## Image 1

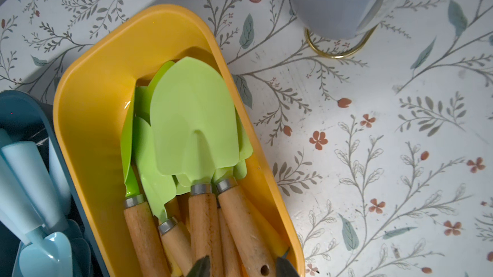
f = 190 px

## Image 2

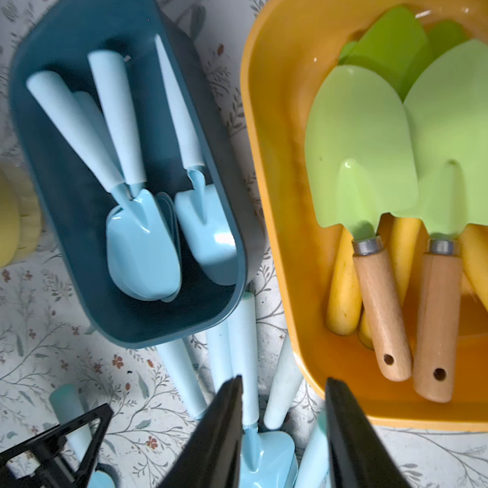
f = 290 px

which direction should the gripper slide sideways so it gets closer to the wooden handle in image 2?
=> right
